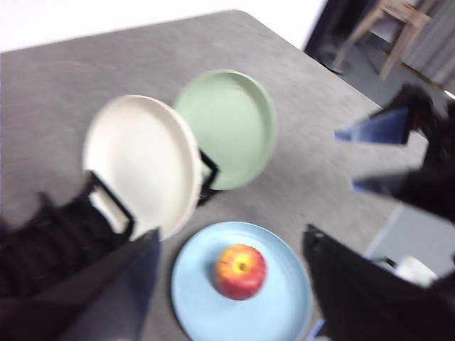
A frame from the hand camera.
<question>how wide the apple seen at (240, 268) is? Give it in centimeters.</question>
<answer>It's about 6.9 centimeters across.</answer>
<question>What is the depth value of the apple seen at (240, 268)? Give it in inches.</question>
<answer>It's roughly 17.0 inches from the lens.</answer>
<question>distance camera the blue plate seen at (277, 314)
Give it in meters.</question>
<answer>Roughly 0.463 meters.</answer>
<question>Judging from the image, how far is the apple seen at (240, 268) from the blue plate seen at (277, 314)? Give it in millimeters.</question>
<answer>Straight line: 97 millimeters.</answer>
